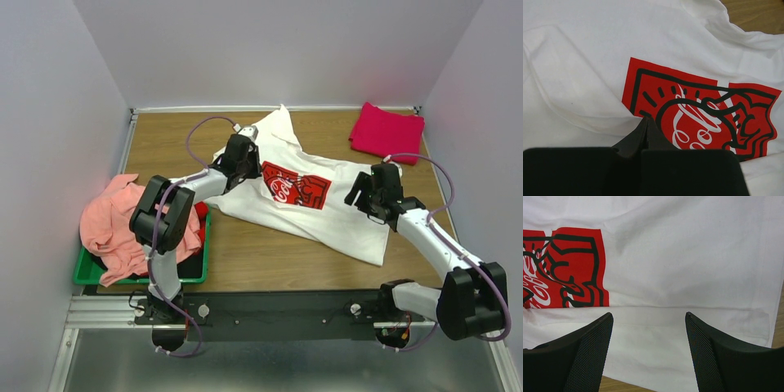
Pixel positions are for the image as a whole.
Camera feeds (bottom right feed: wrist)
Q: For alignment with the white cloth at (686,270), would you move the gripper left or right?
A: Right, that's it.
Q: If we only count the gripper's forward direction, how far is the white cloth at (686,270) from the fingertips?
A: 2.9in along the approach axis.
